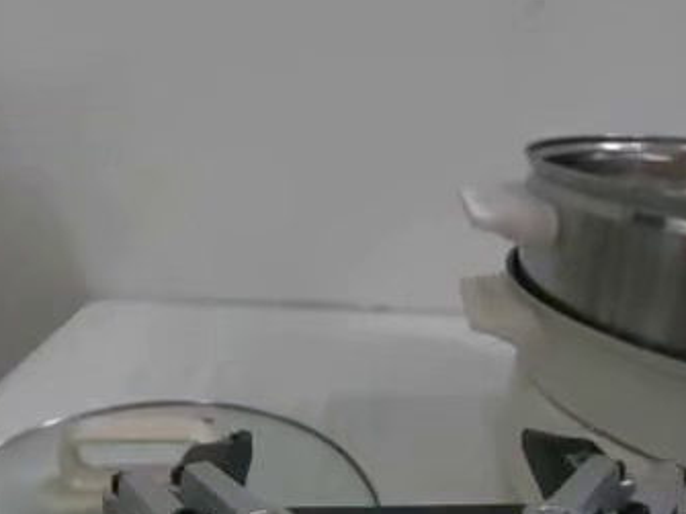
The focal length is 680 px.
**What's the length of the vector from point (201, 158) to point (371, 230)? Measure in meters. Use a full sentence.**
The Euclidean distance from point (201, 158) to point (371, 230) measures 0.198m.

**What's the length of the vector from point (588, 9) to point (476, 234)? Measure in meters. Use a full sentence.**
The Euclidean distance from point (588, 9) to point (476, 234) measures 0.246m.

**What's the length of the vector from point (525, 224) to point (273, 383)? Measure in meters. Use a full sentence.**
The Euclidean distance from point (525, 224) to point (273, 383) measures 0.306m.

